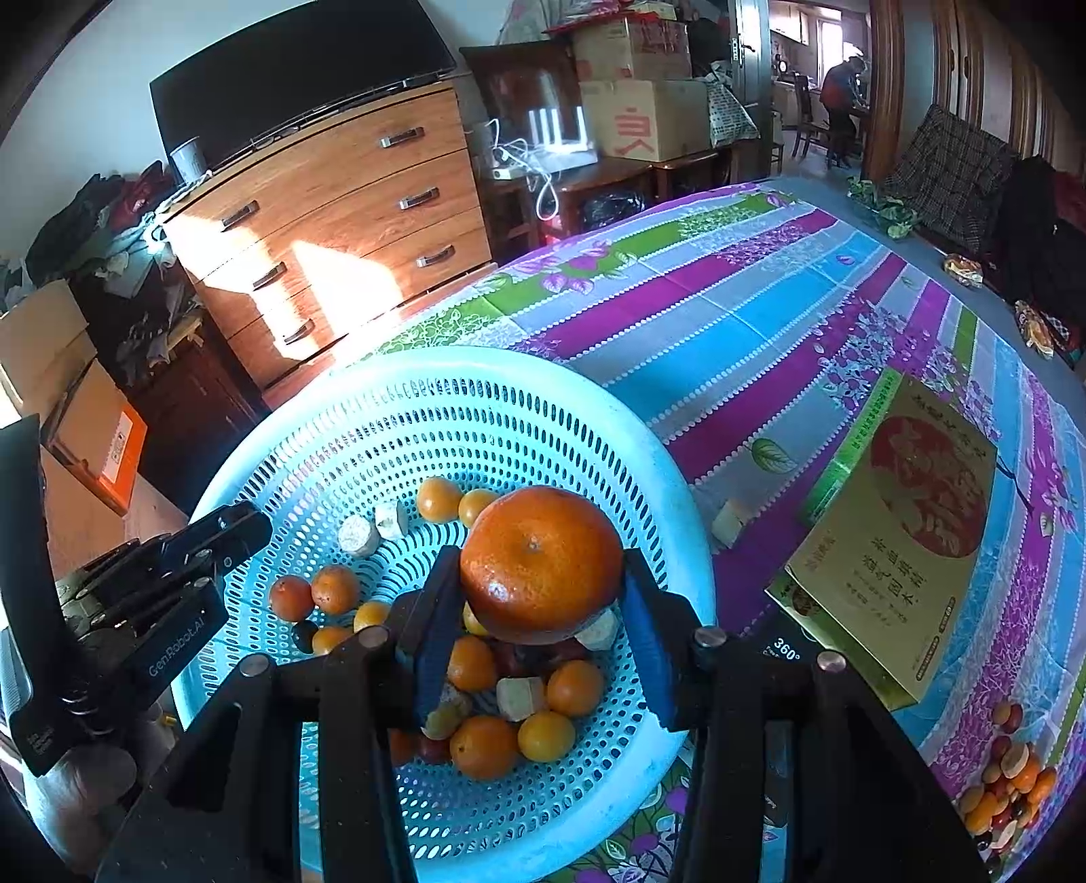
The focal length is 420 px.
Q: If the image is turned a quarter turn clockwise, does the pale chunk located at (730, 523) end up higher or lower than the large orange tangerine located at (543, 556)?
A: lower
Q: Would a camera move just long enough to touch the pale chunk located at (730, 523) be too short to touch the large orange tangerine located at (543, 556)?
A: no
Q: Suppose a caption reads 'the pale chunk located at (730, 523) appears on the right side of the large orange tangerine located at (543, 556)'. Is the caption in error?
A: no
Q: Which side of the frame, right or left, is free of the striped floral cloth located at (746, 306)?
A: left
Q: Flicking between left and right images of a stereo camera here, which would appear to jump more: the pale chunk located at (730, 523) or the large orange tangerine located at (543, 556)?
A: the large orange tangerine
